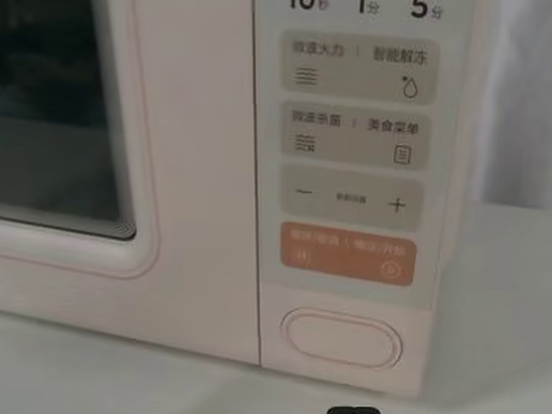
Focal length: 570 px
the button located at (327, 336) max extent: 57 millimetres
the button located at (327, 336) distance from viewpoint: 270 millimetres
